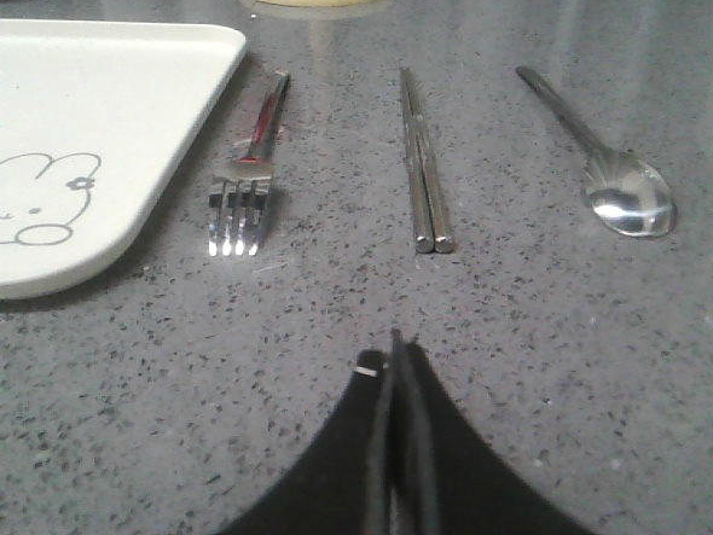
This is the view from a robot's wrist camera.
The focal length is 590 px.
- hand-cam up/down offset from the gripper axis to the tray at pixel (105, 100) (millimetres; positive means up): 22
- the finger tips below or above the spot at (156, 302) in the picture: below
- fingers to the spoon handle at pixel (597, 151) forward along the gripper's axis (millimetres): 186
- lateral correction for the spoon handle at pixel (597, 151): right
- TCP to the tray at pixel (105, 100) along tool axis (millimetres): 235
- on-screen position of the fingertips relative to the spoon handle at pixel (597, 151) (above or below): below
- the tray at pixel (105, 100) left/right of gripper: left
